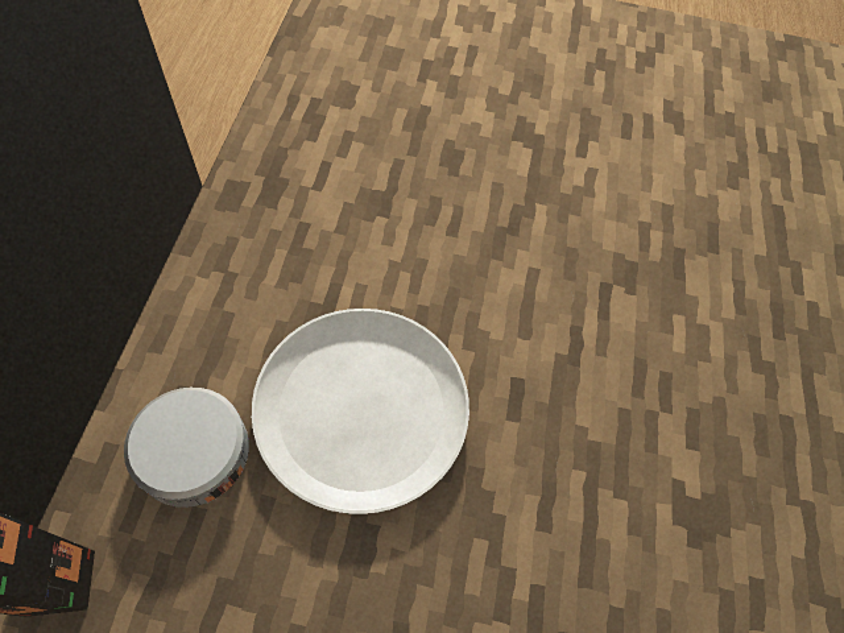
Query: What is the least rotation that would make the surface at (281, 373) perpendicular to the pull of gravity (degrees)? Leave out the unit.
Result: 27
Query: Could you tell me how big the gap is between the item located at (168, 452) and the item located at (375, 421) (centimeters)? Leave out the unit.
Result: 0.6
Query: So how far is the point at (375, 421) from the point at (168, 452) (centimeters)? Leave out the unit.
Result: 15.7
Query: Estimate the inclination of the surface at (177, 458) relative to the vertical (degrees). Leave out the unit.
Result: 90
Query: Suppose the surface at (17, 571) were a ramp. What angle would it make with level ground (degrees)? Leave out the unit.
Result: 90
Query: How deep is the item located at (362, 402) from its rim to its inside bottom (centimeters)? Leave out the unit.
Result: 1.4
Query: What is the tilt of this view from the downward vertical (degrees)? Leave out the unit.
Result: 29
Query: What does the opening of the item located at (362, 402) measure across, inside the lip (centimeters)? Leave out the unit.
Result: 16.8
